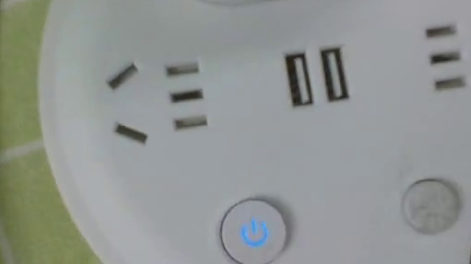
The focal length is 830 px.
> Measure the width of the small round button at pixel (253, 223) from the image. Reply in plain English.
I'd say 0.016 meters.
